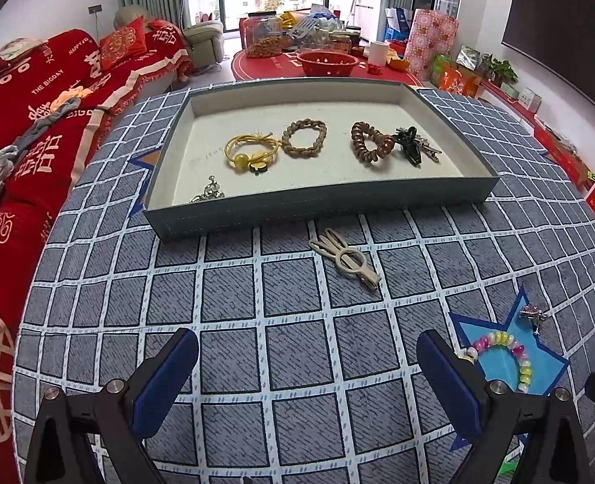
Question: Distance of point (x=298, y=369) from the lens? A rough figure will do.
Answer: Around 13 centimetres.

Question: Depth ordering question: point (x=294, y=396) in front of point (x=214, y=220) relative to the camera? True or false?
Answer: True

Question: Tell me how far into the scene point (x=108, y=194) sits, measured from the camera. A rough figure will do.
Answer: That's 22 centimetres.

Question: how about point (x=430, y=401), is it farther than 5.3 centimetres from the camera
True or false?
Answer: True

